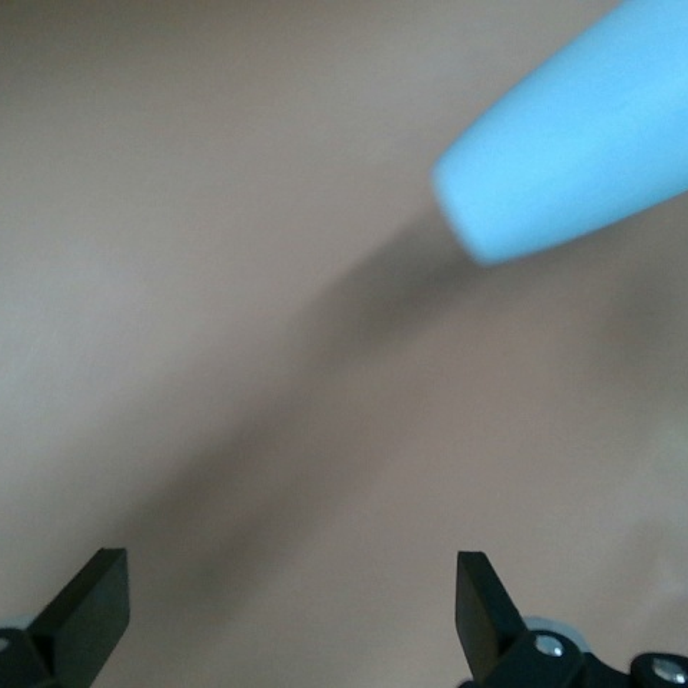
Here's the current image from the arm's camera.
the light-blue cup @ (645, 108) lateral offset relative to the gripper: 13.1 cm right
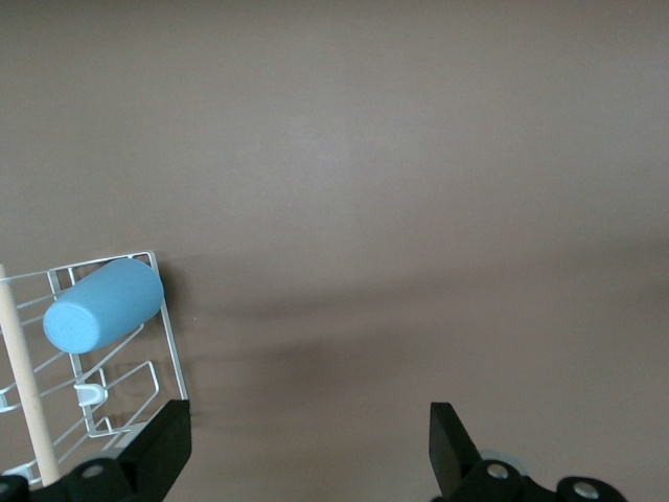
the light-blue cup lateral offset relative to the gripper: 20.8 cm left
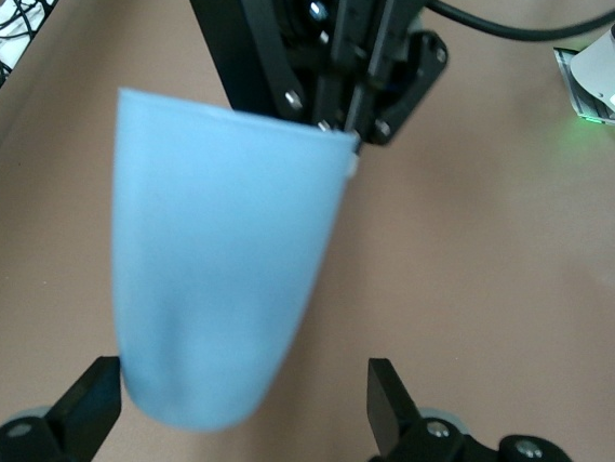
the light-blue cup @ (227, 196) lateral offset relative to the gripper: 0.2 cm left
